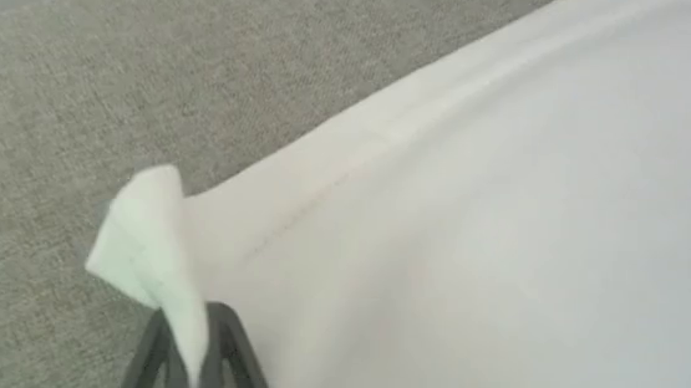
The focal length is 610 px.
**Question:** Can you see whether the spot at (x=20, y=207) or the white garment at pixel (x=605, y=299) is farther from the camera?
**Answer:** the white garment at pixel (x=605, y=299)

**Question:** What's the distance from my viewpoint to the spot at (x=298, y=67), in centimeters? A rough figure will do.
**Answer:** 17 centimeters

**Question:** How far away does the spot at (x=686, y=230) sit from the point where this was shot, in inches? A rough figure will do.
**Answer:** 7 inches

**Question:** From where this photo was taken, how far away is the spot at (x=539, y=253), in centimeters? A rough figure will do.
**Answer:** 16 centimeters

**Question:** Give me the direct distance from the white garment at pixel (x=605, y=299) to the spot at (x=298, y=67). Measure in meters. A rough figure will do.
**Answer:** 0.09 meters

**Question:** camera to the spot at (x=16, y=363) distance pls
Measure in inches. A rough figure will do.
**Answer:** 4 inches

